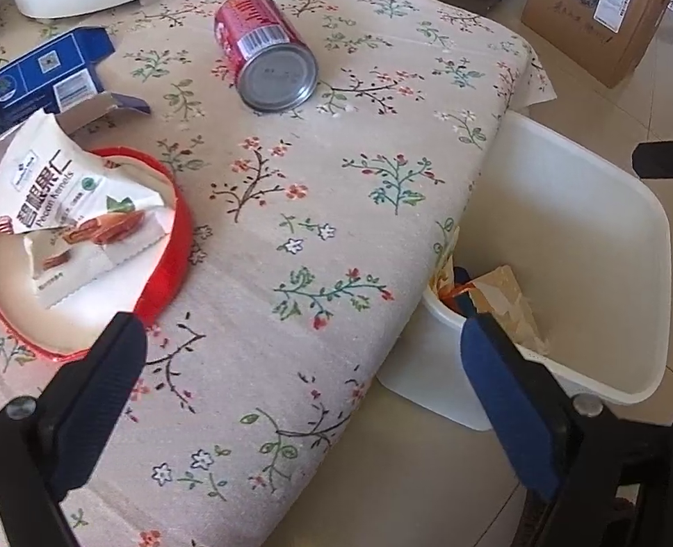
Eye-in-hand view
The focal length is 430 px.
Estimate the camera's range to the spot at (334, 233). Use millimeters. about 211 mm
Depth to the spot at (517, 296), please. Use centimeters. about 48.7 cm
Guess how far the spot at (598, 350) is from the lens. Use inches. about 13.7 in
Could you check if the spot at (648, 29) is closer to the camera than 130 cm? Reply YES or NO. YES
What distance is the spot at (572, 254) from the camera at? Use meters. about 0.424 m
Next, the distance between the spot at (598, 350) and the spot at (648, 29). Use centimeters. about 96.2 cm
